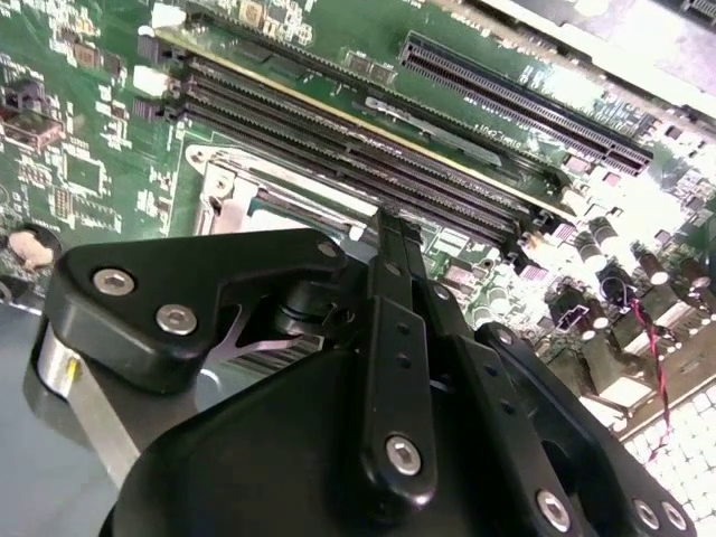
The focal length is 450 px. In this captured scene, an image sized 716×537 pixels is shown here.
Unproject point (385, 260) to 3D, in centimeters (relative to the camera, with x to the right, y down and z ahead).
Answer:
(0.8, -0.2, 12.2)

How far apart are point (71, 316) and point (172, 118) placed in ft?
0.344

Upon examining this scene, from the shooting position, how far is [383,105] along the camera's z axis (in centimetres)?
13.9

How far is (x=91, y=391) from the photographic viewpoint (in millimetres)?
69

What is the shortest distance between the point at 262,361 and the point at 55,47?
16.2cm

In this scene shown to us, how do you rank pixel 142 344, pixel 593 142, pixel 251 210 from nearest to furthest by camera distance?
1. pixel 142 344
2. pixel 593 142
3. pixel 251 210

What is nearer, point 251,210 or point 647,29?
point 647,29

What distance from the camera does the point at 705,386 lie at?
0.166 meters

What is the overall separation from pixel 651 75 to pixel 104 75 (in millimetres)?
169

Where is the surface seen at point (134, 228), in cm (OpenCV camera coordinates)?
(-10.0, -1.7, 19.9)

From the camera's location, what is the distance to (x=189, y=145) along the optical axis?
0.557 ft

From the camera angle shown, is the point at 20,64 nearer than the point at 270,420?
No

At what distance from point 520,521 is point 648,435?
158 mm

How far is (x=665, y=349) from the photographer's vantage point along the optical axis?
0.184m

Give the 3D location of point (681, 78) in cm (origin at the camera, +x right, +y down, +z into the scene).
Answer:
(5.7, -3.3, 7.7)

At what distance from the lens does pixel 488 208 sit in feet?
0.550

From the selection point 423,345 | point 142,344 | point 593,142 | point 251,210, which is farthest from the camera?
point 251,210

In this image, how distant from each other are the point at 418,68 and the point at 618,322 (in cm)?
14.3

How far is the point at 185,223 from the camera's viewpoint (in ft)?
0.634

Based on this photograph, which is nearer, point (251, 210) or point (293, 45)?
point (293, 45)

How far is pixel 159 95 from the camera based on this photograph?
0.144 meters

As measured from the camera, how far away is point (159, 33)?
12.0 cm

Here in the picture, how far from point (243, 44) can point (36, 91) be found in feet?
0.301
